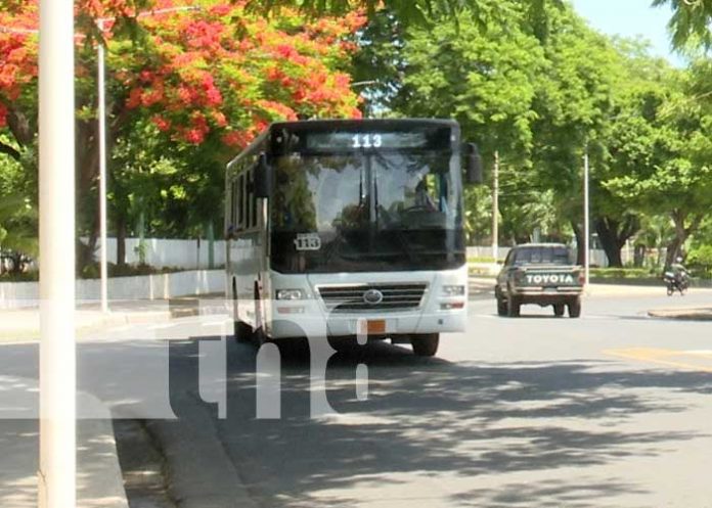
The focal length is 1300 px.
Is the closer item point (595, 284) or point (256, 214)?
point (256, 214)

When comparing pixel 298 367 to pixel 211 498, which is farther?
pixel 298 367

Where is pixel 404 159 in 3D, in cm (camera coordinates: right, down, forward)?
(64, -124, 1705)

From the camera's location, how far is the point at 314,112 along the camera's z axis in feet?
109

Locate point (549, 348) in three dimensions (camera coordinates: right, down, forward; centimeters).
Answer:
(297, 144, 1986)

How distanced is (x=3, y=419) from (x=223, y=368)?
6.15 metres

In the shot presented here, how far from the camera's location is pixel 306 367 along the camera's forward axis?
17156mm

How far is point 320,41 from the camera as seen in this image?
1351 inches

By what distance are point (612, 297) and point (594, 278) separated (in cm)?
1865

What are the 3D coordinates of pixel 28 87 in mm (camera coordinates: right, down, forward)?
(-7694, -3913, 30406)

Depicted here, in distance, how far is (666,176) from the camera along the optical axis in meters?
61.0

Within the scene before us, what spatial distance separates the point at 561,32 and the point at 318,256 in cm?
3161

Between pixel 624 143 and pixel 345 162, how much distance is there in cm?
4778

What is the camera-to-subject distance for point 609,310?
3725cm

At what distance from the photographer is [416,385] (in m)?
14.7

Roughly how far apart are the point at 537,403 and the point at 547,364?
14.0ft

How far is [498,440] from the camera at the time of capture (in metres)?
10.5

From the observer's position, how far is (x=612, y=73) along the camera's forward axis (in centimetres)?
4756

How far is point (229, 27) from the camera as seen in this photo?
102 feet

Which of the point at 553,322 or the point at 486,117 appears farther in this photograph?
the point at 486,117

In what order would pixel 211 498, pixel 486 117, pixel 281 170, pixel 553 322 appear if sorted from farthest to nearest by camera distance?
pixel 486 117 > pixel 553 322 > pixel 281 170 > pixel 211 498

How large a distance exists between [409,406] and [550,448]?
9.58ft

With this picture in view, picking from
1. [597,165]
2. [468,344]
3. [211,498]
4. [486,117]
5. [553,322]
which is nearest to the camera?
[211,498]
